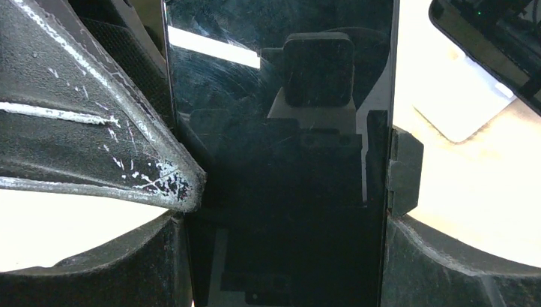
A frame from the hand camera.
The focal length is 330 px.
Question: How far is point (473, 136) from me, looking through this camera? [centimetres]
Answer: 29.8 cm from the camera.

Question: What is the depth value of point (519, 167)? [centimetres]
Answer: The depth is 27.9 cm.

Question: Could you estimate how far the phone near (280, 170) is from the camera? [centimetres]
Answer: Estimated at 10.9 cm.

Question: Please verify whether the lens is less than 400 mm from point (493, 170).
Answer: Yes.

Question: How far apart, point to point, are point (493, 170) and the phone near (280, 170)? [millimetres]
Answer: Roughly 267 mm.

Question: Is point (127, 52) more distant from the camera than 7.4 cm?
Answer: Yes.

